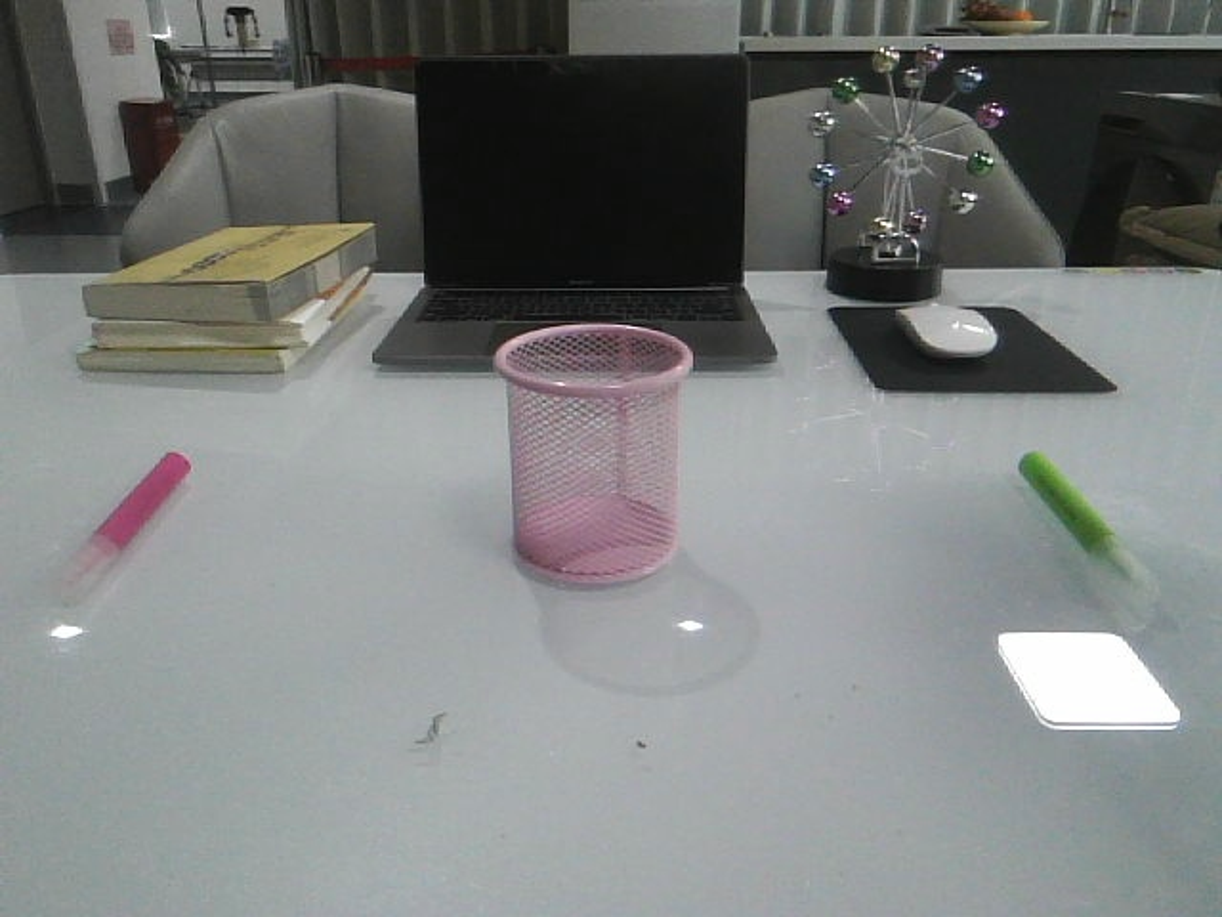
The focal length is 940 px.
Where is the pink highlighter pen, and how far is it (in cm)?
(167, 474), 51.2 cm
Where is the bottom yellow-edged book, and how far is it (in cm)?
(136, 358), 69.6 cm
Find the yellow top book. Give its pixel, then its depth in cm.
(235, 279), 69.4 cm
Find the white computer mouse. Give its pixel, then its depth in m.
(942, 329), 0.702 m
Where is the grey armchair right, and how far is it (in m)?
(827, 170), 1.144 m
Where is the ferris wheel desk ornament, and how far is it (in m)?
(888, 264), 0.876 m
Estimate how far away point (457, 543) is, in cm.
47.3
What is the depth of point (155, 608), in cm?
42.1
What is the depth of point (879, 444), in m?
0.578
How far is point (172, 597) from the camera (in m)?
0.429
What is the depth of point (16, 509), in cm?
50.8
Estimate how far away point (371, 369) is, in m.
0.705
